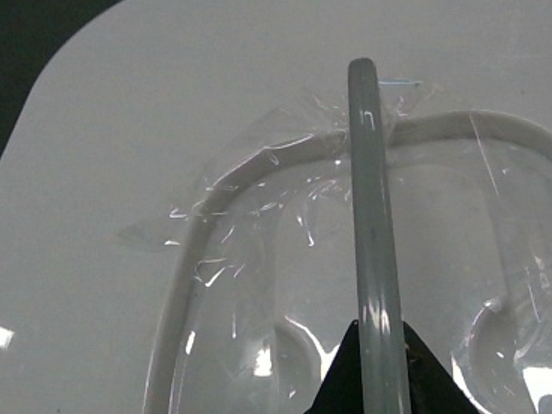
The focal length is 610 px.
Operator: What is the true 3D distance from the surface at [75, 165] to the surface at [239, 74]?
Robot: 53 millimeters
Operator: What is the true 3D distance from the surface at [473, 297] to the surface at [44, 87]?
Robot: 152 millimeters
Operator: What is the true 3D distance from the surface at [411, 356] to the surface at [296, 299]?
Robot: 58 millimeters
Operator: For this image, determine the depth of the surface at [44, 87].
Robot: 202 millimeters
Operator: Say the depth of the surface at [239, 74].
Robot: 178 millimeters
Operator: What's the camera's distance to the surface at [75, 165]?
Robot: 178 millimeters
